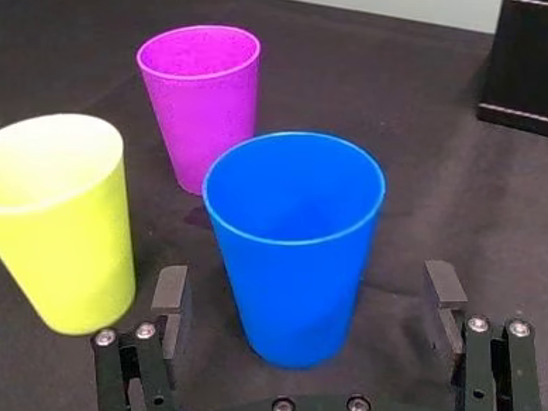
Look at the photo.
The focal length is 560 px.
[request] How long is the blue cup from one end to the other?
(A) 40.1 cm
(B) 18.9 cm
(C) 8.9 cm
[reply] C
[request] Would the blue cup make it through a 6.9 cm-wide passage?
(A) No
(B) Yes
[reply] B
